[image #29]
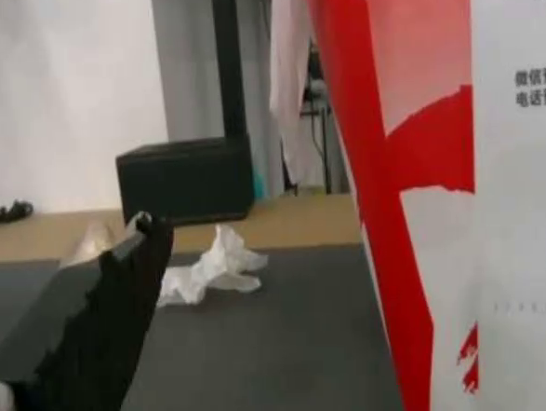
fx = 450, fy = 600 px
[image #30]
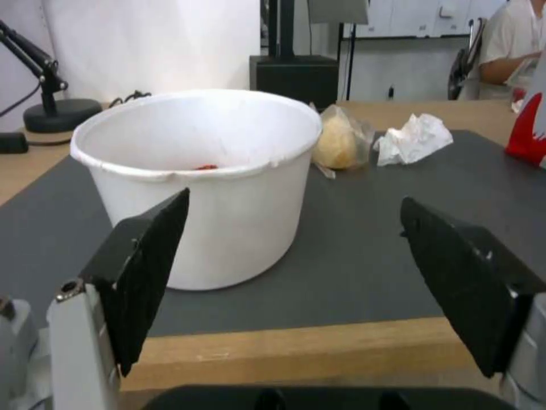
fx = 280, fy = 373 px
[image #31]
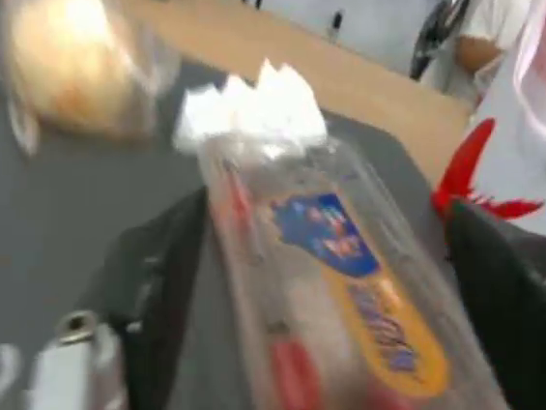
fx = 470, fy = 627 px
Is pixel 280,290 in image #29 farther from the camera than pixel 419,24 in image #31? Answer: No
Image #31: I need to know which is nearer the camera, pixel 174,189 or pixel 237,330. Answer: Pixel 237,330
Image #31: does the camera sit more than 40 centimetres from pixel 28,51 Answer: No
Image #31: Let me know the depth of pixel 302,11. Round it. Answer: Approximately 316 centimetres
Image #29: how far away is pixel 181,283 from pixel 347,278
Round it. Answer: Approximately 18 centimetres
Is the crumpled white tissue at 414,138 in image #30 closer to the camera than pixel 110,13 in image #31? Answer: No
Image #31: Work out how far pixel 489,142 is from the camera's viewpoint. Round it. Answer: Approximately 37 centimetres
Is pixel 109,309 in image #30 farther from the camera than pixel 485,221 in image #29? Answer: No
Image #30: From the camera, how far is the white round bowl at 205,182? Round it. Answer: Approximately 18 centimetres
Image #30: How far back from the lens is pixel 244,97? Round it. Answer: Approximately 36 centimetres
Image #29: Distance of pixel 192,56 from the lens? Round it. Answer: Approximately 102 centimetres
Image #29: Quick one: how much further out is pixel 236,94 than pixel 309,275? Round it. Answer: Approximately 48 centimetres
